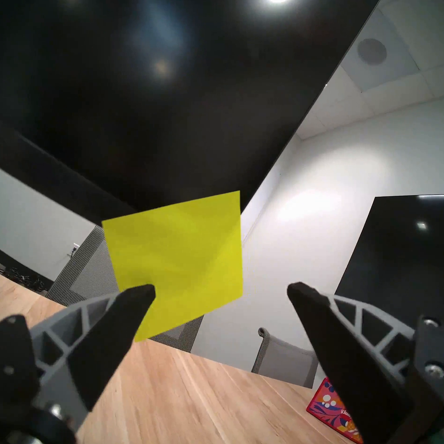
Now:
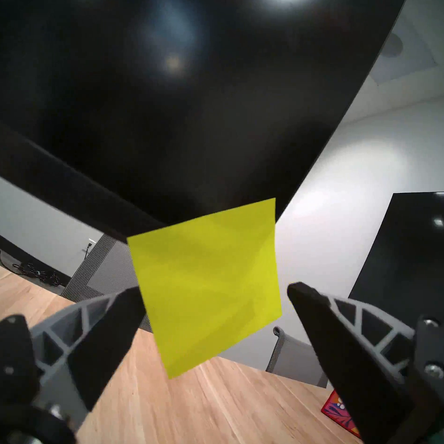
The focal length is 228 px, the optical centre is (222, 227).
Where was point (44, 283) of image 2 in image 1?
[28, 288]
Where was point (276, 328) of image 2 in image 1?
[261, 329]
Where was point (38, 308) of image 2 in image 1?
[22, 308]
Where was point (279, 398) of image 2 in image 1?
[264, 397]
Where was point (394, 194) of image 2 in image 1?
[376, 198]
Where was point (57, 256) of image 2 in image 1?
[41, 261]
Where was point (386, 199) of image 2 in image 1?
[368, 203]
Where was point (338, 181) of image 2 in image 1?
[321, 186]
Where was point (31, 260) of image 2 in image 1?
[15, 264]
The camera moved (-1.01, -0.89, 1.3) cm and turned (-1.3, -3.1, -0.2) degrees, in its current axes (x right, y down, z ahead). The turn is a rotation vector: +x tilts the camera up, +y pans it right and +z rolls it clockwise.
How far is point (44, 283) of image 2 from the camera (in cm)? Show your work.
In image 1: (28, 288)
Lens distortion: too large to triangulate
Depth ≈ 181.3 cm
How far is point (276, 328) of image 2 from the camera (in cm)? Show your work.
In image 1: (261, 329)
Lens distortion: small
With the camera's turn undone = (261, 329) rotated by (1.3, 3.1, 0.2) degrees = (273, 324)
Parallax in y = 324 − 328 = -4 px, too small to triangulate
Depth ≈ 86.4 cm
